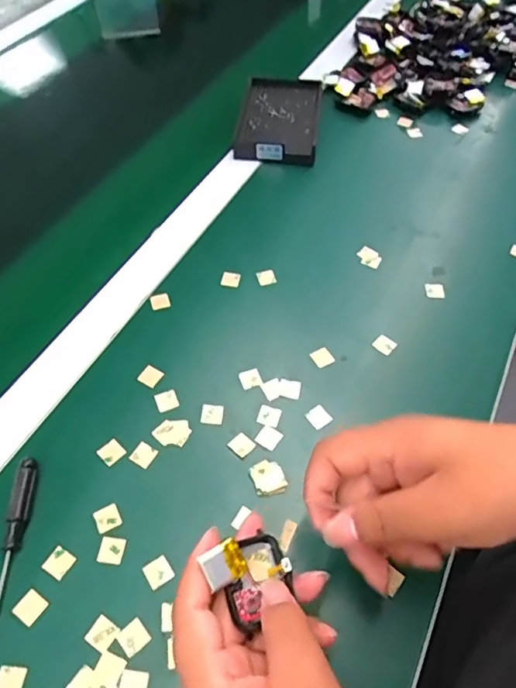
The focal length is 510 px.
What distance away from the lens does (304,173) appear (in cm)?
55.9

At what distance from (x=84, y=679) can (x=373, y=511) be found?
0.192 m

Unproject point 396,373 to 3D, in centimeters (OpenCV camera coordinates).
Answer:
(11.3, 2.4, 41.7)

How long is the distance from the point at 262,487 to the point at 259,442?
0.035m

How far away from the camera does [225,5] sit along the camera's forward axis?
4.490 ft

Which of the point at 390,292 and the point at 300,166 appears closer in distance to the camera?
the point at 390,292

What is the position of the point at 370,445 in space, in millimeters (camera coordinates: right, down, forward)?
(60, 54, 271)

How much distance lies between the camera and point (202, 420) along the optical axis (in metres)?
0.385

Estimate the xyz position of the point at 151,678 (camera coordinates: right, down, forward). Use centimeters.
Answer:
(-6.1, 19.1, 29.3)

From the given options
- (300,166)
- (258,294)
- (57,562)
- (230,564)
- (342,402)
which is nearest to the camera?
(230,564)

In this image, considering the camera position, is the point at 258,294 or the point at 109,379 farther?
the point at 258,294

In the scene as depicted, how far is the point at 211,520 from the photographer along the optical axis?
0.342m

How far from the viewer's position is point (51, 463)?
1.189 feet

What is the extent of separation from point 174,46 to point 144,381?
1321mm

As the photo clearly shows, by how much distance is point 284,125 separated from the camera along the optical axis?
1.900ft

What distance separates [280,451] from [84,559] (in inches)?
5.81

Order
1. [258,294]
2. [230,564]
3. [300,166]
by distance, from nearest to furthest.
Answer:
[230,564], [258,294], [300,166]

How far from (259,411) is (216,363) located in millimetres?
56

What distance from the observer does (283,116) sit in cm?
58.9

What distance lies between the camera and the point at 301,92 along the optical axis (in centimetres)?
61.3

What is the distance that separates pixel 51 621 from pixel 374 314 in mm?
325

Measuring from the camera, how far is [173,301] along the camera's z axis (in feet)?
1.483

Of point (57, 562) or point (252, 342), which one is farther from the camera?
point (252, 342)
